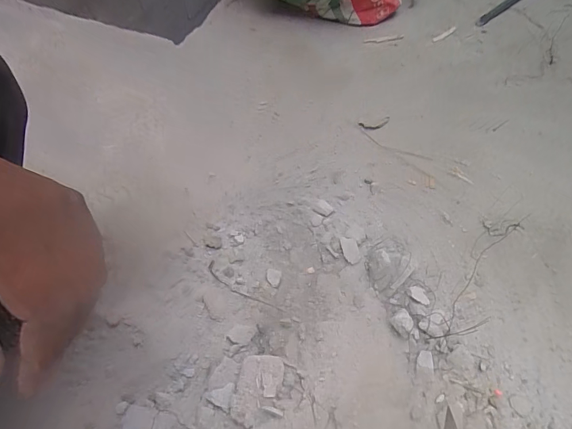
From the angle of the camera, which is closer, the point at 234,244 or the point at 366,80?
the point at 234,244

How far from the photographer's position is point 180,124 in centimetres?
98.7

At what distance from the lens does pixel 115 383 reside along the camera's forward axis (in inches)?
19.96

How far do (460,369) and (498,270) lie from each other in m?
0.167

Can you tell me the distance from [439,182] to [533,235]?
17.3 centimetres

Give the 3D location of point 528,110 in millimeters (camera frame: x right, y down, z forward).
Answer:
(499, -215, 729)

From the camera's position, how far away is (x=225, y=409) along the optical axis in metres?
0.436

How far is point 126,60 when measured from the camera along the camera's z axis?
951 mm

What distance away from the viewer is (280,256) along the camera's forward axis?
579 millimetres

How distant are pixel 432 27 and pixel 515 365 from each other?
762 mm

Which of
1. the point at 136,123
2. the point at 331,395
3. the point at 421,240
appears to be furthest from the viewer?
the point at 136,123

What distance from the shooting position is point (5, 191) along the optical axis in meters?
0.207

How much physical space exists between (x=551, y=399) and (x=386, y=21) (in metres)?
0.868

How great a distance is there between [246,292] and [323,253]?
12.7 cm

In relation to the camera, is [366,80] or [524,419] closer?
[524,419]

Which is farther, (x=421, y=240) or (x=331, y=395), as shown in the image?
(x=421, y=240)

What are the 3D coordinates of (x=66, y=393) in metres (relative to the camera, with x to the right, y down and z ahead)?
(-0.283, 0.233, 0.518)

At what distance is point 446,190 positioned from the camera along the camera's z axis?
0.639 metres

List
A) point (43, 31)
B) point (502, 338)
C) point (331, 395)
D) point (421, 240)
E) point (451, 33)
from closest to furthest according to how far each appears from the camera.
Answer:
point (331, 395) → point (502, 338) → point (421, 240) → point (451, 33) → point (43, 31)

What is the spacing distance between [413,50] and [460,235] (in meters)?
0.501

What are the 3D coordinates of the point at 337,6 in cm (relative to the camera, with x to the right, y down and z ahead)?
(13.0, -51.8, 92.8)

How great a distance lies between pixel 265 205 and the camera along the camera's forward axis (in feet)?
2.150

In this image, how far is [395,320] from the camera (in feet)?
1.548
